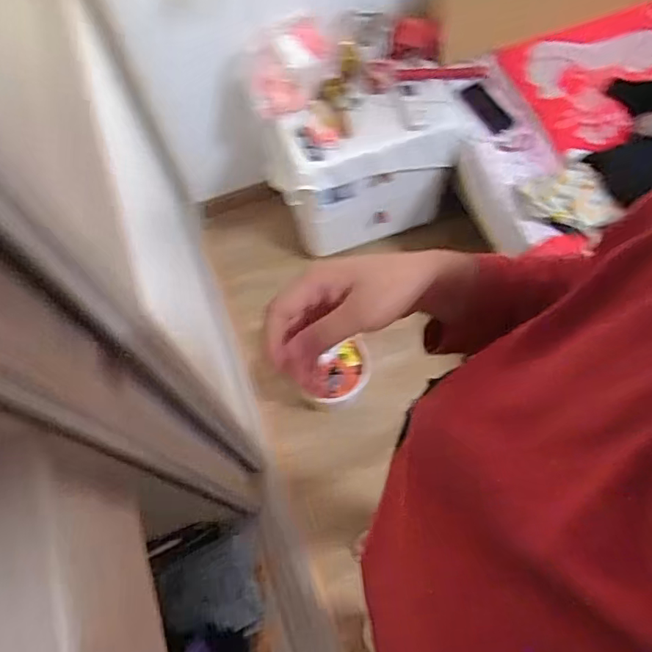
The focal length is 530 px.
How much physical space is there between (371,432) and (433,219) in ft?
2.155

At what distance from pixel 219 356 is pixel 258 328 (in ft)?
0.597

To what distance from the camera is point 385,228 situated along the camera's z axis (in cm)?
154.4

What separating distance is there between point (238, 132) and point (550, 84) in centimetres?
79.0

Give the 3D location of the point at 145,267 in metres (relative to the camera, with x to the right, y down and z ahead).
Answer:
(-0.615, -0.198, 1.795)

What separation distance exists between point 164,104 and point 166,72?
0.355ft

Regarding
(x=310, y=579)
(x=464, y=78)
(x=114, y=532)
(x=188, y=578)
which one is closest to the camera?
(x=114, y=532)

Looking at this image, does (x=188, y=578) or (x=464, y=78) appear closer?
(x=188, y=578)

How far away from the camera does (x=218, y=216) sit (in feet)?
5.788

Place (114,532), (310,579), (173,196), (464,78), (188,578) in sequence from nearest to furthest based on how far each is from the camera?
(114,532), (188,578), (310,579), (464,78), (173,196)

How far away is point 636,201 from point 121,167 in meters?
1.319

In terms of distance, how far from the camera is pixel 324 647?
115.4 cm

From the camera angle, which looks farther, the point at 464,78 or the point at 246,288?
the point at 246,288

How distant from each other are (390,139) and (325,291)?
3.321ft

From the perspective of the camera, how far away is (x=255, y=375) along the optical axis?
1.492 m

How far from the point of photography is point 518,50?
135.4cm

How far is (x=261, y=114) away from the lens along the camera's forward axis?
1292 mm

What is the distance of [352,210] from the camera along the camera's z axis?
1.429 metres

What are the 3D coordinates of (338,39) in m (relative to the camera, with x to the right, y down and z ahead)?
(0.030, -0.679, 1.251)

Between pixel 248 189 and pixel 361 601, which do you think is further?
pixel 248 189

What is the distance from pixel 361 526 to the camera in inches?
53.01

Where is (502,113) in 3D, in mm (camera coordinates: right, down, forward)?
(443, -534, 1326)

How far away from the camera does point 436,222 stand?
1.599m
